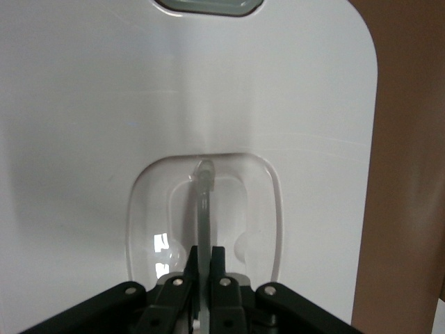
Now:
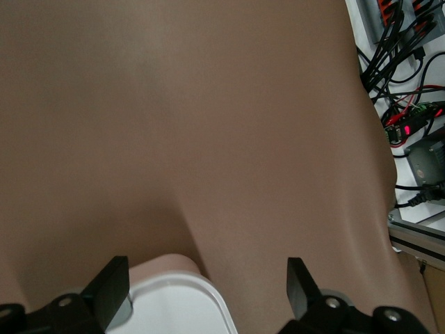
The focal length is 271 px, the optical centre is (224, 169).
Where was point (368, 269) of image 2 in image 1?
[412, 197]
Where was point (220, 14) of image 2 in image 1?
out of view
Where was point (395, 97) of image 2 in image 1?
out of view
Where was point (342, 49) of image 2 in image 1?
out of view
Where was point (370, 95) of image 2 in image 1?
out of view
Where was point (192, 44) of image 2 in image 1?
out of view
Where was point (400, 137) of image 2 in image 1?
out of view
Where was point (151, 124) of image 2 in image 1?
out of view
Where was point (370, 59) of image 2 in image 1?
out of view
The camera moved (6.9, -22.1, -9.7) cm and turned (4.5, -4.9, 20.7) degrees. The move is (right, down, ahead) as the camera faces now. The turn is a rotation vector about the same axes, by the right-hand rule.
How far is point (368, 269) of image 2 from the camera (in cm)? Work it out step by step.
In image 1: (412, 197)
Lens distortion: small
With the camera's turn undone = (412, 197) rotated by (-4.5, 4.9, -20.7) degrees = (450, 143)
Parallax in y = 143 - 269 = -126 px
Pixels from centre = 143 - 169 = -26 px
Depth = (focal length × move down - pixels from centre × move ahead) / parallax = (271 × (-22.1) - (-26) × (-9.7)) / (-126) = (-5989.1 - 252.2) / (-126) = -6241.3 / (-126) = 49.5 cm
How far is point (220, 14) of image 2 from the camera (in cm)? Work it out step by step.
In image 1: out of view, so can't triangulate
Depth ≈ 42.1 cm
